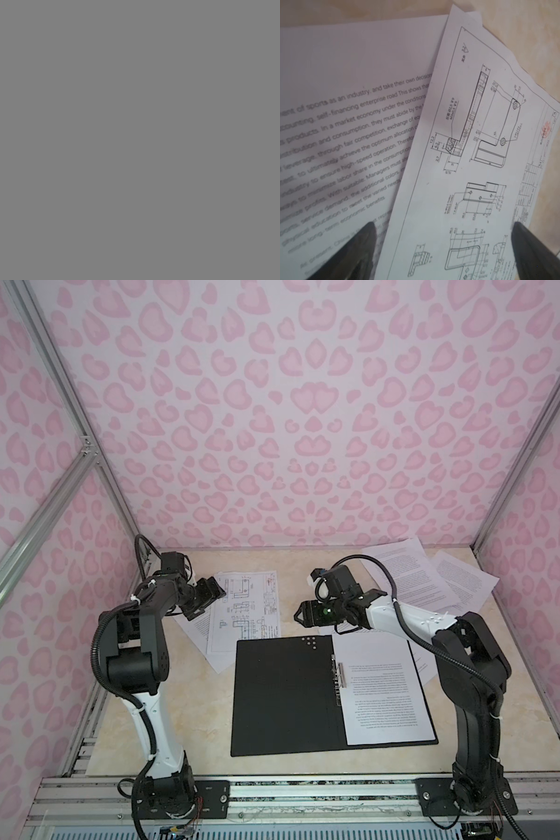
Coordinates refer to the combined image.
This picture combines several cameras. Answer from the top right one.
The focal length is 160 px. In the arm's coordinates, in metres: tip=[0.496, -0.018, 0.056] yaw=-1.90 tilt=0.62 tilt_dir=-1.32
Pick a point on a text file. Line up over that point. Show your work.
Text file: pixel (320, 110)
Spot straight below the gripper: (414, 199)
Gap right in the image ≈ -0.056 m
Gap up in the image ≈ 0.068 m
Image right, in the arm's axes = (cos(yaw), sin(yaw)) = (cos(-1.90), sin(-1.90)) = (-0.323, -0.946)
Image up, in the arm's axes = (-sin(yaw), cos(yaw)) = (0.946, -0.323)
Move = gap right · image right + gap up · image up = -0.056 · (-0.323, -0.946) + 0.068 · (0.946, -0.323) = (0.082, 0.031) m
Goal = tip + move = (0.496, -0.018) + (0.082, 0.031) = (0.578, 0.013) m
Distance to move = √(0.082² + 0.031²) = 0.088 m
Lined up to begin with (within 0.02 m)? 0.088 ≥ 0.02, so no
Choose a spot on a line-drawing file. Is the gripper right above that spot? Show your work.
Line-drawing file: pixel (479, 146)
Spot straight below the gripper: (414, 199)
Gap right in the image ≈ 0.070 m
Gap up in the image ≈ 0.037 m
Image right, in the arm's axes = (cos(yaw), sin(yaw)) = (cos(-1.90), sin(-1.90)) = (-0.323, -0.946)
Image up, in the arm's axes = (-sin(yaw), cos(yaw)) = (0.946, -0.323)
Move = gap right · image right + gap up · image up = 0.070 · (-0.323, -0.946) + 0.037 · (0.946, -0.323) = (0.012, -0.078) m
Goal = tip + move = (0.496, -0.018) + (0.012, -0.078) = (0.508, -0.096) m
Distance to move = √(0.012² + (-0.078)²) = 0.079 m
Lined up (within 0.02 m)? 0.079 ≥ 0.02, so no
